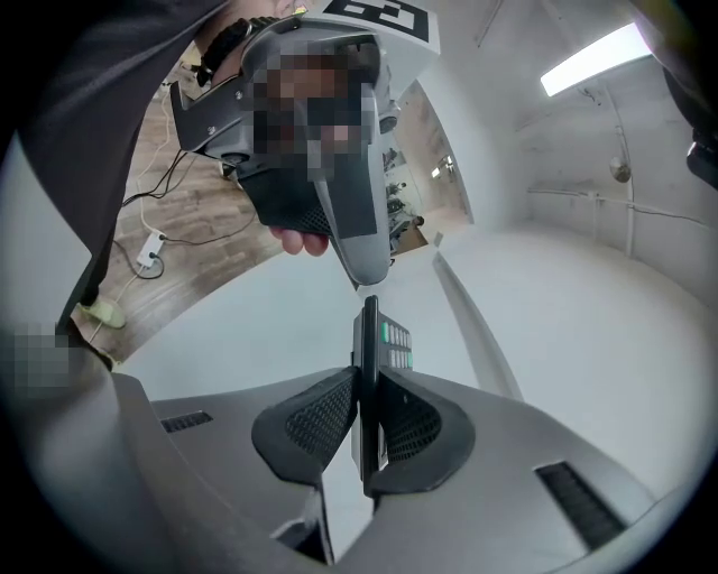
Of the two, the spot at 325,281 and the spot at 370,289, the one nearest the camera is the spot at 325,281.
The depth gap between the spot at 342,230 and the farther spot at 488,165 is fifty-three inches.
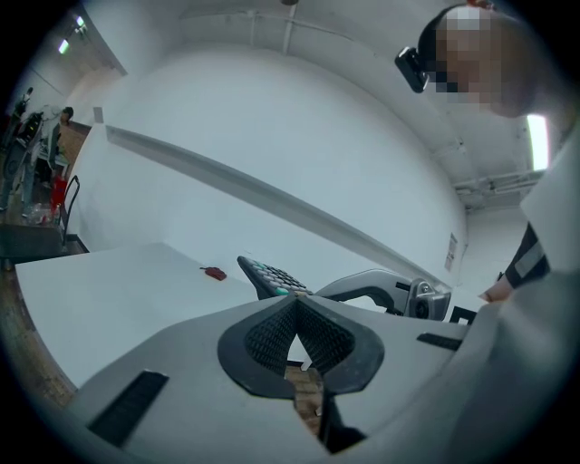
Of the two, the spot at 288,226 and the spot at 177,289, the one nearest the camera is the spot at 177,289.
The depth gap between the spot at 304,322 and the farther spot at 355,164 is twenty-eight inches.
